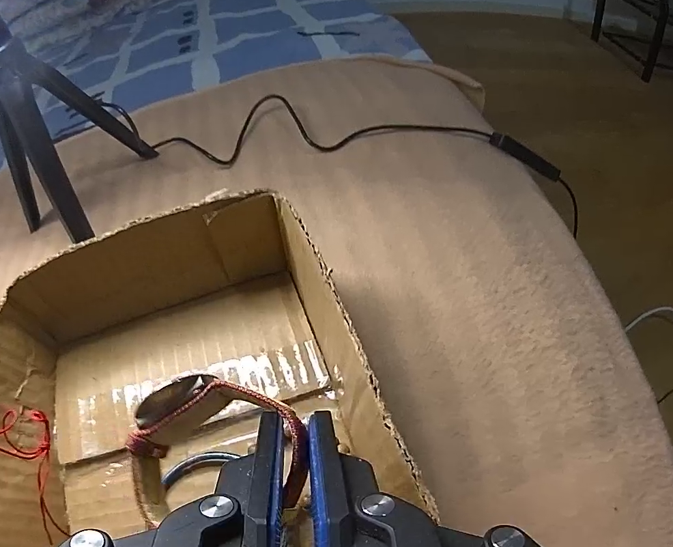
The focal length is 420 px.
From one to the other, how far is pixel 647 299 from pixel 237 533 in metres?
0.741

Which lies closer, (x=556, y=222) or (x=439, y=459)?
(x=439, y=459)

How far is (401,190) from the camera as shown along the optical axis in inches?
10.97

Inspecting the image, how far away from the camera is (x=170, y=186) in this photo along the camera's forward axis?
304mm

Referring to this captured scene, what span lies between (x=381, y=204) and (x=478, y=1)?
158.7 cm

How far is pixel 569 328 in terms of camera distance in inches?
8.29

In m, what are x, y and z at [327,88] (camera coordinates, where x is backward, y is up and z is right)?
(-0.371, 0.176, -0.005)

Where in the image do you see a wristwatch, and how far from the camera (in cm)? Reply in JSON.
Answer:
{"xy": [180, 400], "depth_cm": 11.5}

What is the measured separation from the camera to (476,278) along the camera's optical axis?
0.762ft

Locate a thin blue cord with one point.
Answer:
(192,461)

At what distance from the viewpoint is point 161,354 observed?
20.8 cm

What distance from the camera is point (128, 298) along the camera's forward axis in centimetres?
21.2

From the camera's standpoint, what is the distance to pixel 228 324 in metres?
0.216

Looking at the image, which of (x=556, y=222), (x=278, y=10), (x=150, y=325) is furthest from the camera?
(x=278, y=10)

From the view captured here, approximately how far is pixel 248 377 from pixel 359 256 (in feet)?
0.315

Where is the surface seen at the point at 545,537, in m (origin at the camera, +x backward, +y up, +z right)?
(-0.145, -0.114, 0.098)

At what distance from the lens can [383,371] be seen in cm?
20.1

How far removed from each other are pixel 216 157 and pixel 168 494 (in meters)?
0.249

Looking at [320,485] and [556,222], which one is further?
[556,222]
